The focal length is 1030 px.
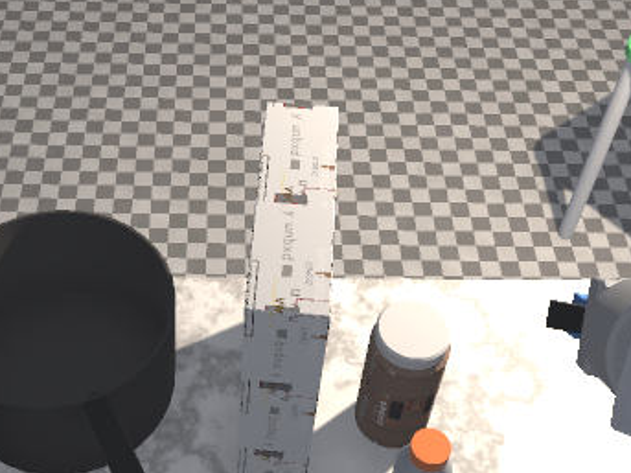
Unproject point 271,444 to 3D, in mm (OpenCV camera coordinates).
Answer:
(-33, 155, 770)

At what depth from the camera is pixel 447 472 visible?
2.606ft

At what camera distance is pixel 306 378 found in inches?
27.51

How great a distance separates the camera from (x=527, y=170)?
2101 millimetres

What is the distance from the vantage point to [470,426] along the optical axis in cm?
92.3

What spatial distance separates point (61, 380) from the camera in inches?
35.88

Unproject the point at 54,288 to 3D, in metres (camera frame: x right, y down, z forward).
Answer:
(-0.249, 0.049, 0.966)

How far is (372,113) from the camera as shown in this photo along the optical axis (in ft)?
7.136

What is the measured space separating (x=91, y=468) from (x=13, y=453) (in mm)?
66

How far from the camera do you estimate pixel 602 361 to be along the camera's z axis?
54.3 centimetres

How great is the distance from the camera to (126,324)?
0.955 m
